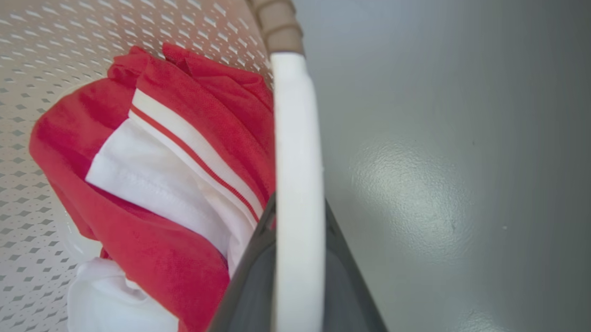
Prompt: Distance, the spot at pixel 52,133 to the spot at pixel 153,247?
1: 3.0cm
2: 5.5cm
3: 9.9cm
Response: 3: 9.9cm

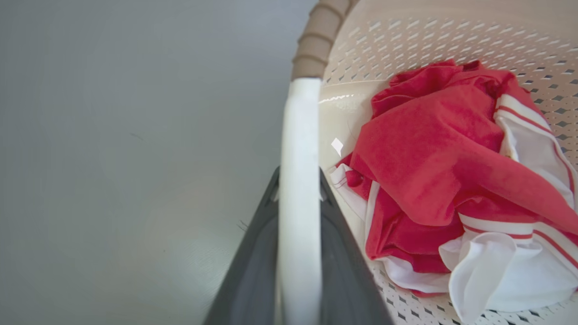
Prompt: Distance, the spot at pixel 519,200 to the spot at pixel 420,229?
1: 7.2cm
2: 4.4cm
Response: 1: 7.2cm

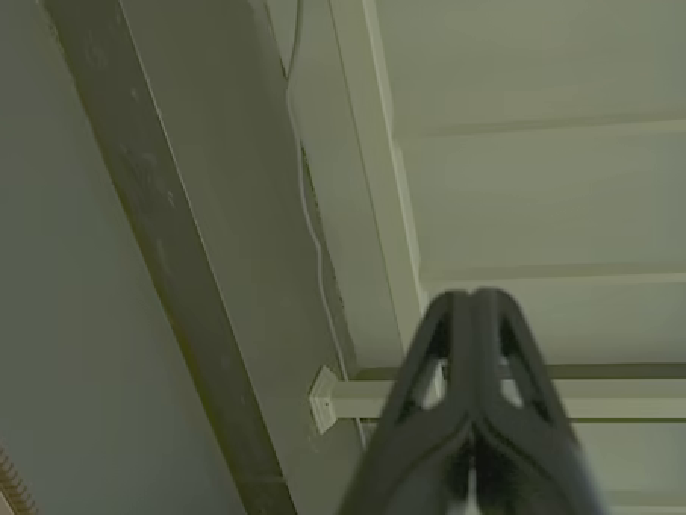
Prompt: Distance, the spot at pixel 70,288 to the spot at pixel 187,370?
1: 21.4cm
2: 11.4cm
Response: 1: 21.4cm

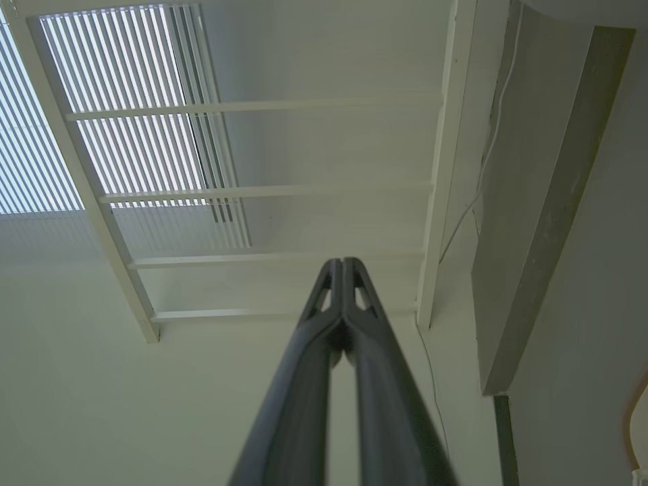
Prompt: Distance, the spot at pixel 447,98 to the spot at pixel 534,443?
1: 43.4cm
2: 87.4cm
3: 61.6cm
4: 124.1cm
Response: 2: 87.4cm

